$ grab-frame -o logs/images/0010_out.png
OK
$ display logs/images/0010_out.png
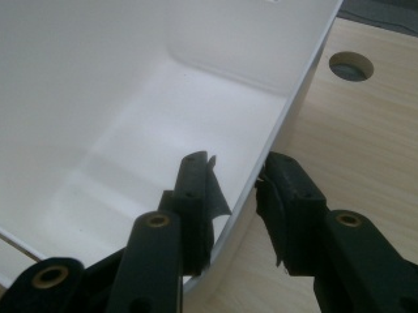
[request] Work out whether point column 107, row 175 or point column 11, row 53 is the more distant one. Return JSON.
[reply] {"result": "point column 107, row 175"}
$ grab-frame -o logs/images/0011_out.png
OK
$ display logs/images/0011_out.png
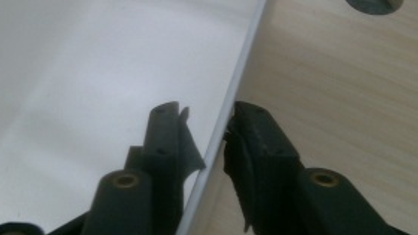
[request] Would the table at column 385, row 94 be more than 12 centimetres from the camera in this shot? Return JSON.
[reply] {"result": true}
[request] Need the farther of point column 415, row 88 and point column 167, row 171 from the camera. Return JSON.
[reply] {"result": "point column 415, row 88"}
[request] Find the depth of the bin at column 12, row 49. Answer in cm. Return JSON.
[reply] {"result_cm": 23.6}
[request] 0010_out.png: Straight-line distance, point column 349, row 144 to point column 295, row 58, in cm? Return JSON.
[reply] {"result_cm": 9.8}
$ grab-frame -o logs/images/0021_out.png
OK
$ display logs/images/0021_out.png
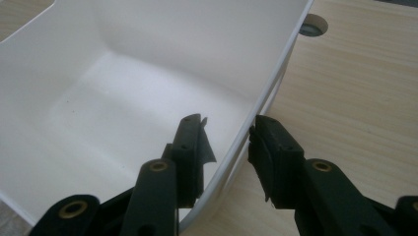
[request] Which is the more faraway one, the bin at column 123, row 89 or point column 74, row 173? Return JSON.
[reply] {"result": "bin at column 123, row 89"}
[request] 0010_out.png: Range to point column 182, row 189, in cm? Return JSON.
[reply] {"result_cm": 7.9}
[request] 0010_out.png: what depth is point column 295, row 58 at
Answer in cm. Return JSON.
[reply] {"result_cm": 27.2}
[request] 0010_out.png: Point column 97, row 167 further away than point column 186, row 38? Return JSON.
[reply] {"result": false}
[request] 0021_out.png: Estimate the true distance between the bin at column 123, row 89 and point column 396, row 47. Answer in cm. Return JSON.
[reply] {"result_cm": 35.7}
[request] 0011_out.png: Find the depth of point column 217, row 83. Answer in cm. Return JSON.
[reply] {"result_cm": 25.3}
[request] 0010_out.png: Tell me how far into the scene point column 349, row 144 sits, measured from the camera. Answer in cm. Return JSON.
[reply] {"result_cm": 27.2}
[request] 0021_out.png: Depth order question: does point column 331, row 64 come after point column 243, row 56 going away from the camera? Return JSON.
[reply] {"result": true}
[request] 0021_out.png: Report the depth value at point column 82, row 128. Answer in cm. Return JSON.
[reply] {"result_cm": 25.0}
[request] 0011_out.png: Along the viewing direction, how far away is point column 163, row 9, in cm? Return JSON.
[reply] {"result_cm": 28.2}
